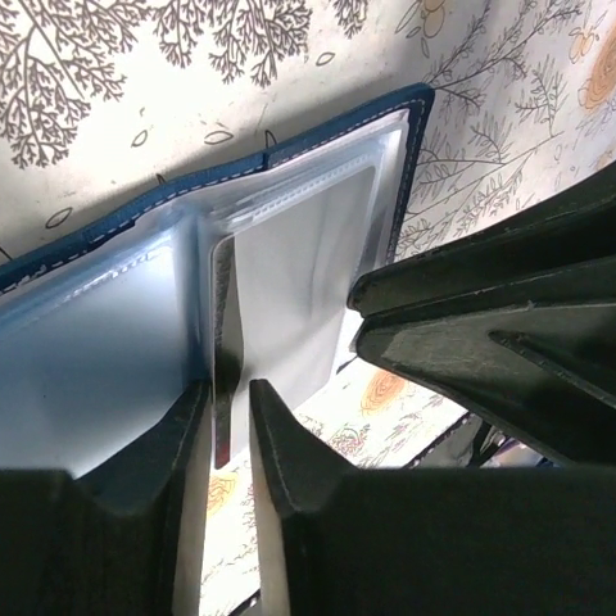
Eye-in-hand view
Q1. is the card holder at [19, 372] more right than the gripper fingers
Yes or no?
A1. No

